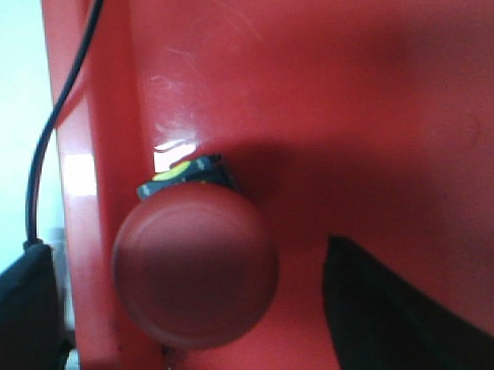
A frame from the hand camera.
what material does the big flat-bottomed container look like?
shiny plastic
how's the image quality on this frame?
It's soft and a bit blurry, with a bright glare spot on the shiny surface.
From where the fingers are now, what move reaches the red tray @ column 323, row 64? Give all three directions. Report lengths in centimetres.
You'd move 4.6 centimeters to the right, 3.4 centimeters up and 8.4 centimeters forward.
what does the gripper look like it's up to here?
reaching for a round object
